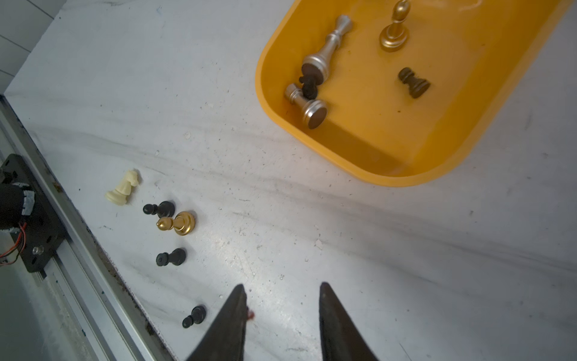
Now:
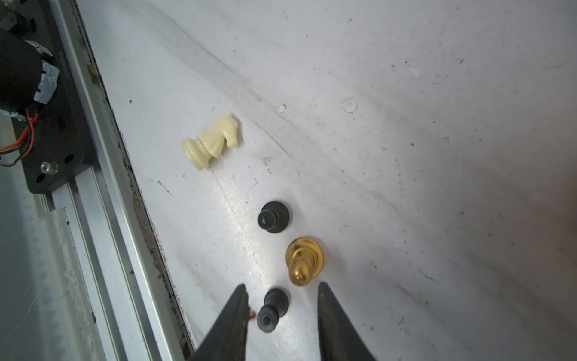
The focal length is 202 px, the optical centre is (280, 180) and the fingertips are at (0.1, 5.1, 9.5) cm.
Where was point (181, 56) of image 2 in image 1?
[101, 151]
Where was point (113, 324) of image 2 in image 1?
[98, 333]
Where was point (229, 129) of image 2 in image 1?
[130, 176]
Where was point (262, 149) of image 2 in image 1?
[152, 178]
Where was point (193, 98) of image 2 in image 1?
[112, 170]
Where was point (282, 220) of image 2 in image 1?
[171, 209]
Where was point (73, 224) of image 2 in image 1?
[60, 280]
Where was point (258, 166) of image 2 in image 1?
[153, 188]
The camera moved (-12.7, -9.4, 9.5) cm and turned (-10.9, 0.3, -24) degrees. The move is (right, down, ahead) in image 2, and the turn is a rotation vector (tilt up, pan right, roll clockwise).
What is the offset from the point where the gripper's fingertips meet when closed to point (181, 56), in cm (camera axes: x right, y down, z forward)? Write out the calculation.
Same point in image 1: (101, 151)
Lens distortion: small
Without the rotation = (101, 151) rotated by (10.9, -0.3, 24) degrees = (122, 32)
Shift in x = 122 - 181 = -59 px
Pixels from centre = 122 - 280 = -158 px
Depth = (focal length · move right - pixels from centre · move ahead) / shift = (202 · (-12.7) - (-158) · 9.5) / (-59) = (-2565.4 - (-1501)) / (-59) = -1064.4 / (-59) = 18.0 cm
Right of the camera ≈ -8.9 cm
Down from the camera ≈ -10.2 cm
From the fingertips = (right, down, depth) - fingertips = (-8.9, -10.2, 18.0) - (0.1, 5.1, 9.5) = (-9.0, -15.3, 8.5) cm
Is that point where the fingertips would close? no
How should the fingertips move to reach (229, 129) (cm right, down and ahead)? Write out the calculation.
Same point in image 1: (130, 176)
Lens distortion: small
Without the rotation = (130, 176) rotated by (10.9, -0.3, 24) degrees = (144, 73)
Shift in x = 144 - 229 = -85 px
Pixels from centre = 144 - 280 = -136 px
Depth = (focal length · move right - pixels from centre · move ahead) / shift = (202 · (-12.7) - (-136) · 9.5) / (-85) = (-2565.4 - (-1292)) / (-85) = -1273.4 / (-85) = 15.0 cm
Right of the camera ≈ -3.8 cm
Down from the camera ≈ -3.5 cm
From the fingertips = (right, down, depth) - fingertips = (-3.8, -3.5, 15.0) - (0.1, 5.1, 9.5) = (-3.9, -8.6, 5.5) cm
Is that point where the fingertips would close? no
